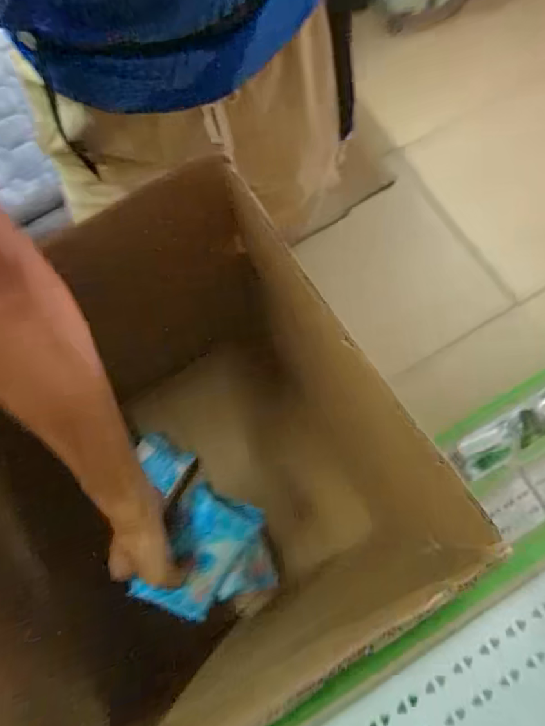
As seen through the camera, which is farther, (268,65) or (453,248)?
(453,248)

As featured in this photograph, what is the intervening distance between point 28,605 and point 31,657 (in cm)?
5.6

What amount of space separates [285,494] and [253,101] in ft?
1.920

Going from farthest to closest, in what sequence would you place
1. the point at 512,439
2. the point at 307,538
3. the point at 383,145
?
the point at 383,145 → the point at 512,439 → the point at 307,538

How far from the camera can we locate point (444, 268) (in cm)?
152.9

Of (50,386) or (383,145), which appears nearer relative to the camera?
(50,386)

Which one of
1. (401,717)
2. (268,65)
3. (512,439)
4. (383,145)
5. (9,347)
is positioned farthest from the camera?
(383,145)

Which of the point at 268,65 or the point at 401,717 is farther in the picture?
the point at 268,65

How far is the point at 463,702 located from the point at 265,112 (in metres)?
0.594

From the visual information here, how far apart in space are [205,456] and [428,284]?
1029mm

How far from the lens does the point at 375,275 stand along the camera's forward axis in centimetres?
155.1

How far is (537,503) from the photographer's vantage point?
0.694m

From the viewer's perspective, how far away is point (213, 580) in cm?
54.6

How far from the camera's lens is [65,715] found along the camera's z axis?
563 mm

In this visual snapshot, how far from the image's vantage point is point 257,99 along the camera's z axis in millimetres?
542

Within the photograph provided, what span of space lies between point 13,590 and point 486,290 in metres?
1.413

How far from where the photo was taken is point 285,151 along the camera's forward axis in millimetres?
624

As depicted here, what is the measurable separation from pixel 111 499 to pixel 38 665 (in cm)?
29.8

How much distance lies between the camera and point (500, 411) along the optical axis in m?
1.141

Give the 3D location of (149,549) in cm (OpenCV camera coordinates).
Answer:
(-11.8, 18.0, 47.0)

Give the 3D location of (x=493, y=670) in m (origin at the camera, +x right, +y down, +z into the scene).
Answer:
(0.166, 0.232, 0.368)

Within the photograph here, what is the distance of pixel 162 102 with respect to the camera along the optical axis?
513 millimetres

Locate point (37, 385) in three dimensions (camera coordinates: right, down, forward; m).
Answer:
(-0.167, 0.016, 0.347)
